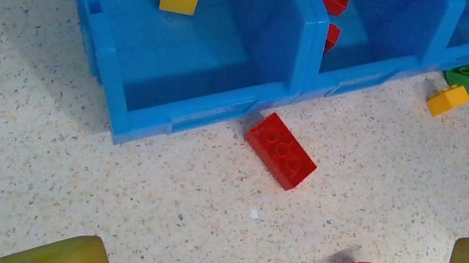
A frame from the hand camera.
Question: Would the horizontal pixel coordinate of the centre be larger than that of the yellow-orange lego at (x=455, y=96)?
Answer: no

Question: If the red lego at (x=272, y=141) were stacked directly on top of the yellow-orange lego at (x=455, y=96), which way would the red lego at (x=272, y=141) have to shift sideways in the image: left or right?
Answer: right

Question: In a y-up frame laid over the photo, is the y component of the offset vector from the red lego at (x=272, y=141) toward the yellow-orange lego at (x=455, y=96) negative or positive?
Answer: positive

